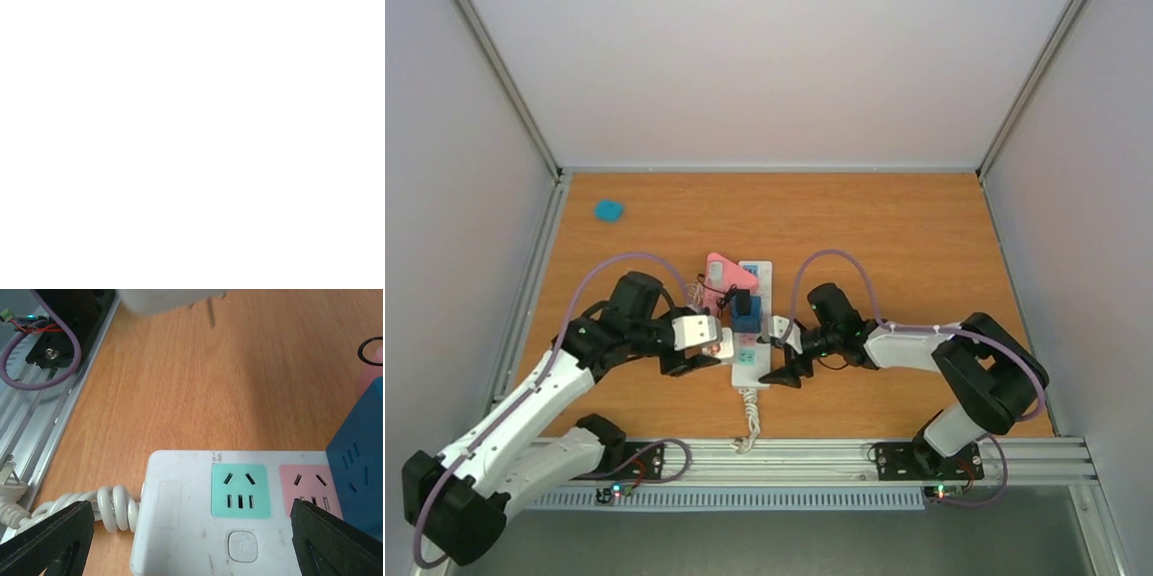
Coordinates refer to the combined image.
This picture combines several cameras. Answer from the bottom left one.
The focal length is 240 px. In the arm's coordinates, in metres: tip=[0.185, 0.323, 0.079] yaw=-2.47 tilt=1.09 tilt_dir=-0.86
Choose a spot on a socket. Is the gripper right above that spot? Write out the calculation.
Socket: at (179, 486)
Going straight down, the gripper lands at: (196, 537)
Error right in the picture ≈ -0.011 m
Error up in the picture ≈ 0.030 m
Picture right, in the arm's axes = (cos(yaw), sin(yaw)) = (cos(-2.47), sin(-2.47)) = (-0.783, -0.622)
Picture up, in the arm's axes = (-sin(yaw), cos(yaw)) = (0.622, -0.783)
Move = error right * picture right + error up * picture up = -0.011 * (-0.783, -0.622) + 0.030 * (0.622, -0.783) = (0.027, -0.017) m
Goal = tip + move = (0.185, 0.323) + (0.027, -0.017) = (0.212, 0.306) m
Length of the move = sqrt(0.027^2 + (-0.017)^2) = 0.032 m
Lined up (within 0.02 m)? 0.032 >= 0.02, so no
